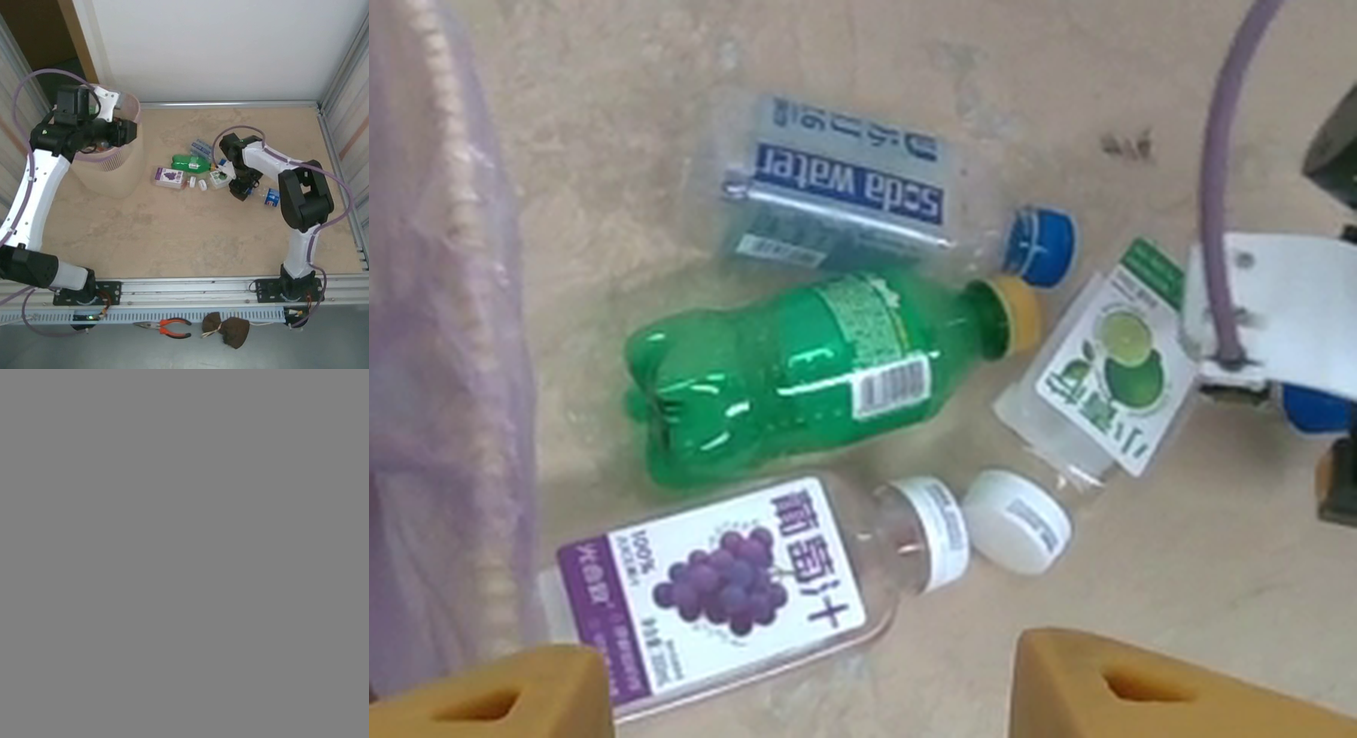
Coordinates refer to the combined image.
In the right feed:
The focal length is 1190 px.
how much left or right till im lined up with the loose white cap at (1018,521)
I need it in m. No need to be exact. -> Lining my fingers up with the loose white cap at (1018,521) takes a sideways move of 0.08 m to the right.
Are my finger tips less than 0.8 m off from the green bottle at (804,372)? -> Yes.
What lateral offset separates the lime-label bottle at (1109,372) from the gripper's fingertips? I need it in m. No need to be exact. -> Taken left-right from the claw, the lime-label bottle at (1109,372) is located 0.12 m to the right.
Do we move right or left to line up with the blue-label bottle at (850,181)? -> From the hand's current position, the blue-label bottle at (850,181) is to the right.
In the direction the gripper is pointing, how far off is the lime-label bottle at (1109,372)? I need it in m. No need to be exact. -> The approach-axis offset between the TCP and the lime-label bottle at (1109,372) is 0.33 m.
How much more forward travel do the fingers need to be level with the loose white cap at (1018,521)? I need it in m. No need to be exact. -> The gripper's remaining advance to be level with the loose white cap at (1018,521) is 0.27 m.
Can you tell me the distance from the gripper's fingers to the grape-label bottle at (747,578)? I need it in m. No need to be exact. -> The gap from the gripper tips to the grape-label bottle at (747,578) is around 0.30 m.
How far does the hand have to reach forward to get level with the blue-label bottle at (850,181)? I need it in m. No need to be exact. -> Only counting the approach direction, the blue-label bottle at (850,181) is forward of the fingertip plane by 0.35 m.
